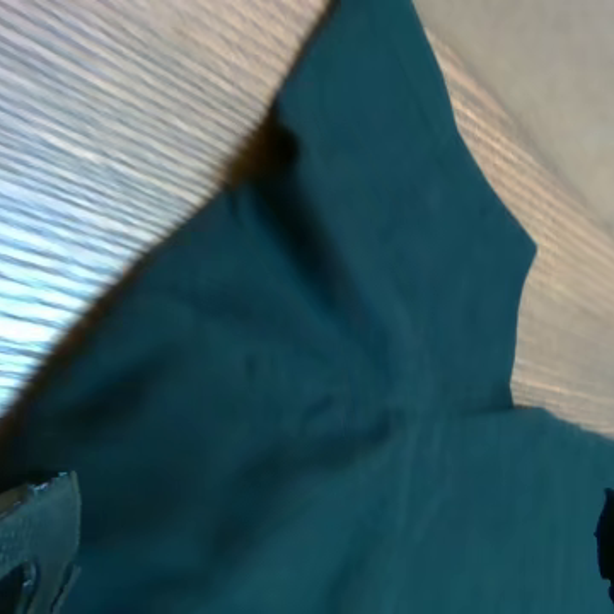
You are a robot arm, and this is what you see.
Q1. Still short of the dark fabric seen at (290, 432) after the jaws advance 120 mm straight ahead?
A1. no

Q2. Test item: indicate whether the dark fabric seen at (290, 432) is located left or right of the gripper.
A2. left

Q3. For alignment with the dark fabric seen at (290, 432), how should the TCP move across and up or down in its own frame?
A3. left by 14 mm; down by 30 mm

